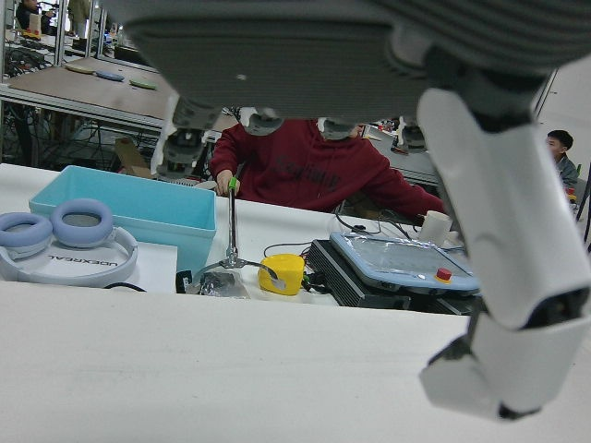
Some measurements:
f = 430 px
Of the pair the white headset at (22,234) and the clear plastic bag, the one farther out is the clear plastic bag.
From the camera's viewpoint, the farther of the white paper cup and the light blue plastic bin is the white paper cup.
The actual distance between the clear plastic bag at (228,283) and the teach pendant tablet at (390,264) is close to thirty-three centimetres.
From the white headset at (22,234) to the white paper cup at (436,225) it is one hundred eleven centimetres.
